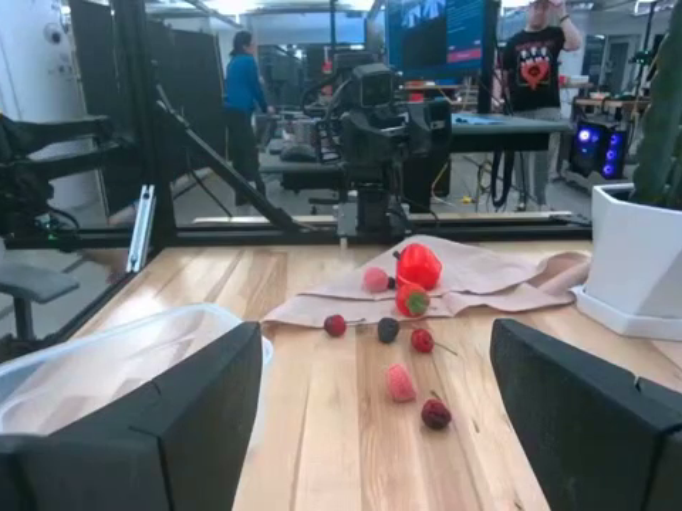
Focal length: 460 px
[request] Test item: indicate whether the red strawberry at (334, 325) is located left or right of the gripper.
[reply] left
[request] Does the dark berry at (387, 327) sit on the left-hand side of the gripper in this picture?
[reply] No.
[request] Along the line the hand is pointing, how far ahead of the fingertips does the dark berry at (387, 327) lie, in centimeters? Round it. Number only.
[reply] 34
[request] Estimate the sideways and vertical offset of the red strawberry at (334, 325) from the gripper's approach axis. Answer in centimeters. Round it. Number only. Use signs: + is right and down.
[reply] (-1, 19)
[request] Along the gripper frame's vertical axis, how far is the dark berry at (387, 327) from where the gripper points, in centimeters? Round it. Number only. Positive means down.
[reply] 19
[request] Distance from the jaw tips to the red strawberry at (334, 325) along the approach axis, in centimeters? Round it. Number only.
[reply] 35
